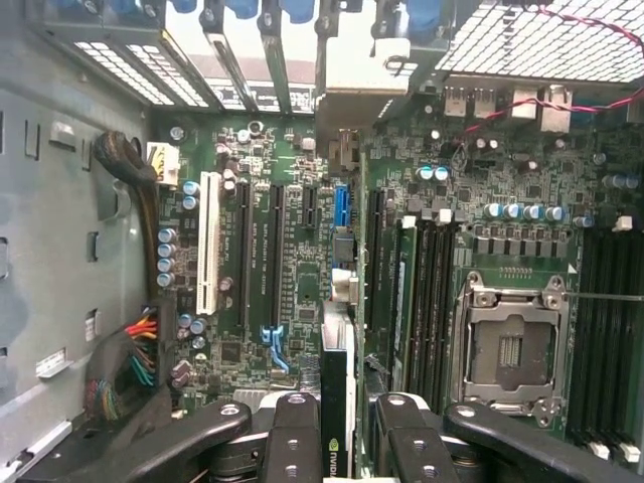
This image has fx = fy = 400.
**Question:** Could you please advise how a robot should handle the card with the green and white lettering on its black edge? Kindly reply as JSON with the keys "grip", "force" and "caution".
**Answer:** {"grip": "hold the card by its edges or outer casing", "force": "gentle but steady", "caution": "avoid static discharge, don't bend the card, and keep it clear of nearby components"}

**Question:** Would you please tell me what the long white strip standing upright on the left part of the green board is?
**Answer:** It is an expansion slot on the motherboard.

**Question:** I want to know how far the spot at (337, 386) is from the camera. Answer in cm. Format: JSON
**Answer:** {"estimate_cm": 12.0}

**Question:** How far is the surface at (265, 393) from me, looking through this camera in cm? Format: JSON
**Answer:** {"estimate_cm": 25.1}

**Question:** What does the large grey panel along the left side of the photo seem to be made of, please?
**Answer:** Bare sheet metal, probably steel

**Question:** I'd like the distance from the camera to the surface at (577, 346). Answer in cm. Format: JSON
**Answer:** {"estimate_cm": 26.1}

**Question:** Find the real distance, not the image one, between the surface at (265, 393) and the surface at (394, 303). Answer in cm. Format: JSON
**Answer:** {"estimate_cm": 10.1}

